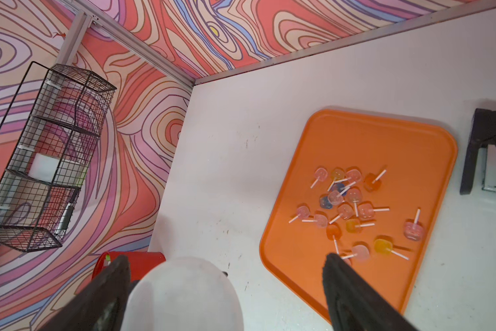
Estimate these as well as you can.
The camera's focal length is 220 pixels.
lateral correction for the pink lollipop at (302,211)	Right.
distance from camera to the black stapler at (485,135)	10.7 inches.
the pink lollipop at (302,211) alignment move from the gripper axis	Right: 5.3 inches, down: 8.2 inches.
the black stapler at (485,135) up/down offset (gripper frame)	Down: 1.2 inches.
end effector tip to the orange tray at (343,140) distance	14.9 inches.
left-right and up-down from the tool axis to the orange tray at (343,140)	Right: 8.2 inches, down: 3.7 inches.
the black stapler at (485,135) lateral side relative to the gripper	Right.
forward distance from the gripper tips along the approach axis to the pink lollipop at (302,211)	10.0 inches.
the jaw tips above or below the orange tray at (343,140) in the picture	Below.
